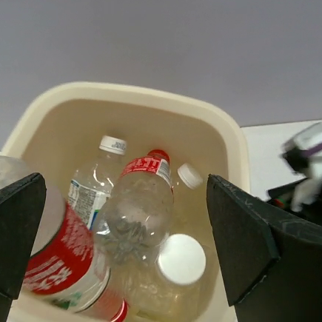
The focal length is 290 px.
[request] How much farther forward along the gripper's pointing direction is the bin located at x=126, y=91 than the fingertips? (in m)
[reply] ~0.137 m
